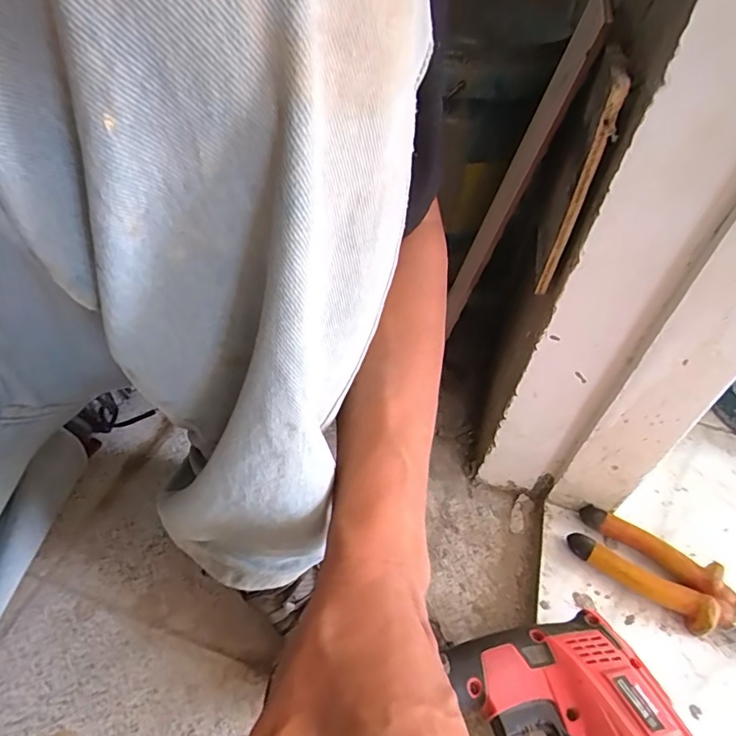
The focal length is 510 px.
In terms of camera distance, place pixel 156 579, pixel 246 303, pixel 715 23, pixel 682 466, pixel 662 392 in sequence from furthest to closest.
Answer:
pixel 682 466
pixel 156 579
pixel 662 392
pixel 715 23
pixel 246 303

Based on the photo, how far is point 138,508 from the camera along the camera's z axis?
1.557ft

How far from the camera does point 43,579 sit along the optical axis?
42.5cm

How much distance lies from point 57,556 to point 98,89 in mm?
455

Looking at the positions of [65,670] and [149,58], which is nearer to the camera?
[149,58]

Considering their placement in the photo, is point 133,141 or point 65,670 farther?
point 65,670

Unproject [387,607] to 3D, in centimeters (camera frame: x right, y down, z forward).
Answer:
(0.8, 10.0, 21.1)

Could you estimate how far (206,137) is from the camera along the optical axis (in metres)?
0.12

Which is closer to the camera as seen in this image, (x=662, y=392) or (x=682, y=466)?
(x=662, y=392)

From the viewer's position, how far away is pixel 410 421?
0.886 feet

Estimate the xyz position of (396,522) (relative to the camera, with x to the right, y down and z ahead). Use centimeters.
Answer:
(1.3, 7.3, 23.8)

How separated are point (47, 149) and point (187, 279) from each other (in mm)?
47

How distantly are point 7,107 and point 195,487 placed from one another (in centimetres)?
17.5

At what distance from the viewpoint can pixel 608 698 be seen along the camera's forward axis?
33.3 centimetres

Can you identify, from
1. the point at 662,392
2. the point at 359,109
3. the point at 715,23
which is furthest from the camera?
the point at 662,392

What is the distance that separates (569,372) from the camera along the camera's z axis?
0.40 m

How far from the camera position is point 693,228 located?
0.999 ft

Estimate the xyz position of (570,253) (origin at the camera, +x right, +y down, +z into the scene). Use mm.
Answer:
(140, -79, 350)

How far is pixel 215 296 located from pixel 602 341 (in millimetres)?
302

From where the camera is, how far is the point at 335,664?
18.8 centimetres

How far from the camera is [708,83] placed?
258 mm

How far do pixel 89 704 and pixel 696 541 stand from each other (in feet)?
1.74

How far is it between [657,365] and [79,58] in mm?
379
